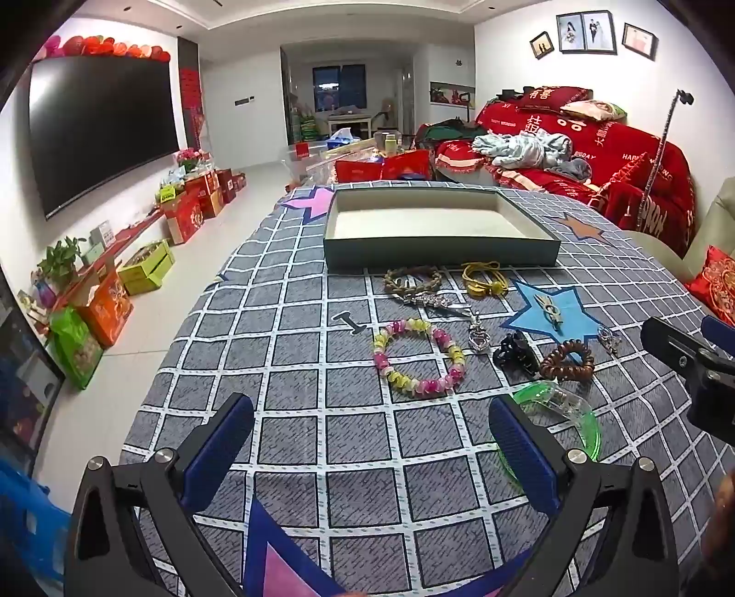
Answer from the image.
What's the distance to point 186,145 from the camera position?
(A) 234 centimeters (B) 482 centimeters
(A)
the camera and point 177,296 more than 200 centimeters apart?
(A) Yes (B) No
(B)
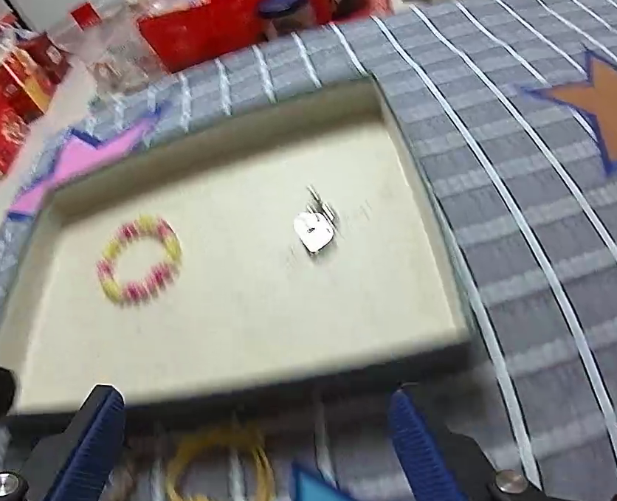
What's the distance to point 198,173 from the camera position?
(A) 34 centimeters (B) 64 centimeters
(A)
the camera and point 60,166 more than 20 centimeters apart?
(A) Yes (B) No
(A)
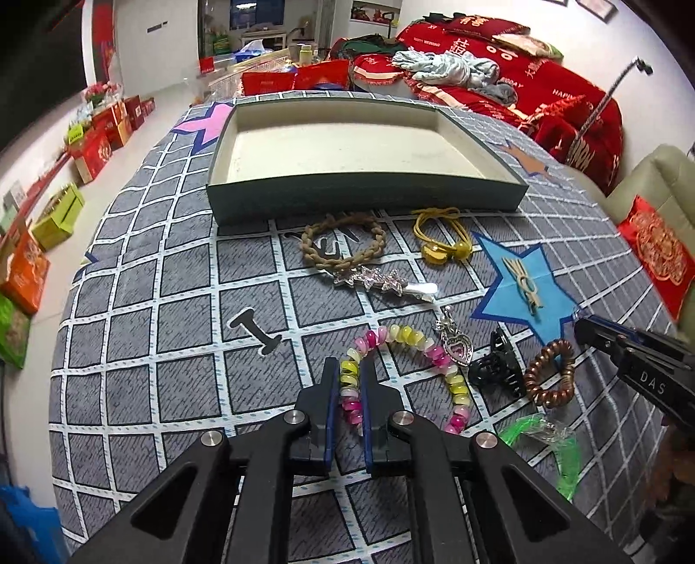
What's the distance to point 343,259 from the camera position?
(A) 24 centimeters (B) 16 centimeters
(B)
the camera and point 199,205 more than 40 centimeters apart?
(A) Yes (B) No
(B)
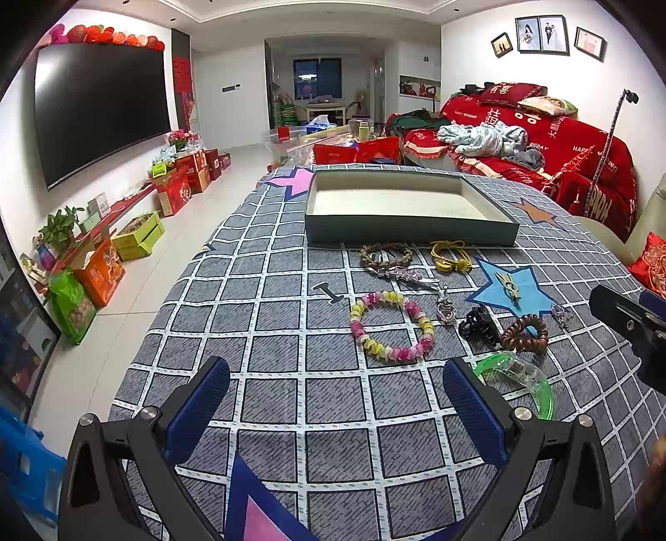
What's the distance to point 214,91 from the camera position?
(A) 329 centimeters (B) 146 centimeters (C) 98 centimeters (D) 219 centimeters
(A)
the camera and point 173,203 more than 300 centimeters apart?
(A) No (B) Yes
(A)
